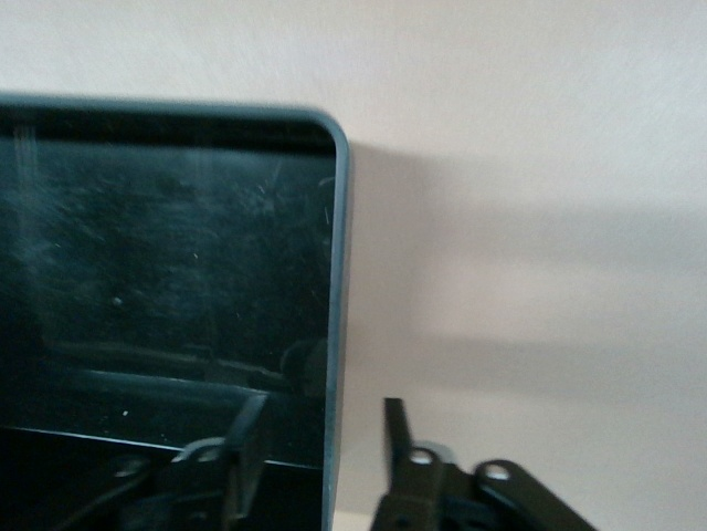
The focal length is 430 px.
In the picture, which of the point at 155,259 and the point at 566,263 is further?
the point at 155,259

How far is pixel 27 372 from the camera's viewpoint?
0.963 feet

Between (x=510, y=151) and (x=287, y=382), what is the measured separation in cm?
19.4

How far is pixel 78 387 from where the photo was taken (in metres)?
0.299

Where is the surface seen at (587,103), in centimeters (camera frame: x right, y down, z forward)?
(11.8, -8.4, 21.7)

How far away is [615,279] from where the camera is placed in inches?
9.43

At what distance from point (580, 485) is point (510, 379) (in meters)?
0.091

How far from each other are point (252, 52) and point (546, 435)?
0.288 m

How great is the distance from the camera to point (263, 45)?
0.227 m

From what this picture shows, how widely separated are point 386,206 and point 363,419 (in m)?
0.142

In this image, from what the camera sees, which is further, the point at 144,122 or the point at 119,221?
the point at 119,221

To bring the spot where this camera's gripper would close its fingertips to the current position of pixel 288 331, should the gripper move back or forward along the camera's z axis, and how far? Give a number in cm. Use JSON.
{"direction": "forward", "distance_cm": 10.6}

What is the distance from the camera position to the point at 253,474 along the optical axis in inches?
5.59

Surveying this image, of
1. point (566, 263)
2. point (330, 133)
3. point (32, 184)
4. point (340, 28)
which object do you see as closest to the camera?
point (330, 133)

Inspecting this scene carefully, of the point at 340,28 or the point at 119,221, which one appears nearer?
the point at 340,28

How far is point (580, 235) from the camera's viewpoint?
0.235m

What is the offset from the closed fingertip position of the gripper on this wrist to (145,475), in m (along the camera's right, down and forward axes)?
(-0.044, -0.006, -0.054)

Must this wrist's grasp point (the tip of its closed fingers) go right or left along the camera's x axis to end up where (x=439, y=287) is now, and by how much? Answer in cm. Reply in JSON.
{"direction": "right", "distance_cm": 6.0}

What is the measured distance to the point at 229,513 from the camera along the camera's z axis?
10.3 cm

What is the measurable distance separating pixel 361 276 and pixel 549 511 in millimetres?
174

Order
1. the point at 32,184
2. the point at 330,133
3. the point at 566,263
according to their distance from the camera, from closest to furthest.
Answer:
the point at 330,133
the point at 566,263
the point at 32,184

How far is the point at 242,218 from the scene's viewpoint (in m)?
0.253

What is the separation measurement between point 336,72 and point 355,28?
2.3 cm

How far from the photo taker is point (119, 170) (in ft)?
0.835

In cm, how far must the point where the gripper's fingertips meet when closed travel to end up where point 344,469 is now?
15.5

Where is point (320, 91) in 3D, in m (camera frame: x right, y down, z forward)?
(-0.019, -0.095, 0.230)

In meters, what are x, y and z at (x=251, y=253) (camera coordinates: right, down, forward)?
(-0.064, -0.008, 0.259)
